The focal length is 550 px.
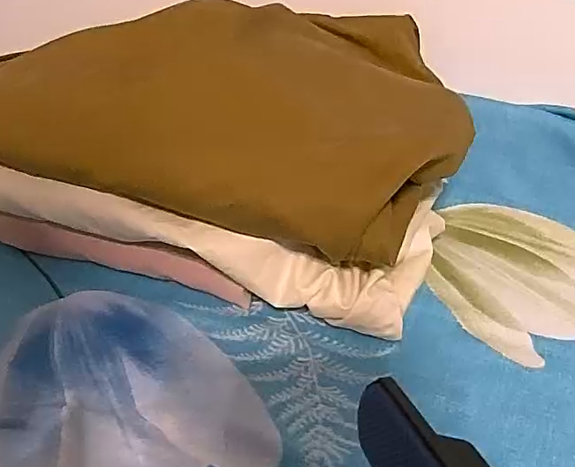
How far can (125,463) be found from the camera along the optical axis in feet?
0.626

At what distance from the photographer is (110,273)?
293mm

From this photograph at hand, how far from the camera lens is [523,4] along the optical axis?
365 millimetres

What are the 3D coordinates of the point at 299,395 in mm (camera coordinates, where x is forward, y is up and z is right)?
(226, -68, 7)

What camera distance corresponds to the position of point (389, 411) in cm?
10.1

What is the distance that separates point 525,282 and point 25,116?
0.300 metres

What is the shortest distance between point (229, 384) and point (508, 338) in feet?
0.460

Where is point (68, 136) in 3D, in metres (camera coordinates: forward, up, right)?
(0.264, 0.051, -0.112)

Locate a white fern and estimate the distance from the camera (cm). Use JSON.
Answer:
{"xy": [303, 380], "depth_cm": 23.3}

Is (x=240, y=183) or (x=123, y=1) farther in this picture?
(x=123, y=1)

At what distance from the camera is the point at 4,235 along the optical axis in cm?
31.3

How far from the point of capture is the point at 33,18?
1.994 ft

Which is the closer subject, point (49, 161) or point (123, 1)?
point (49, 161)

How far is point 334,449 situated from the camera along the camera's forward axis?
0.203 m

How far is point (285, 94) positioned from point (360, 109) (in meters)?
0.040

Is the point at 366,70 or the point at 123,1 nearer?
the point at 366,70

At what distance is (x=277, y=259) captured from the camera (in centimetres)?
24.9
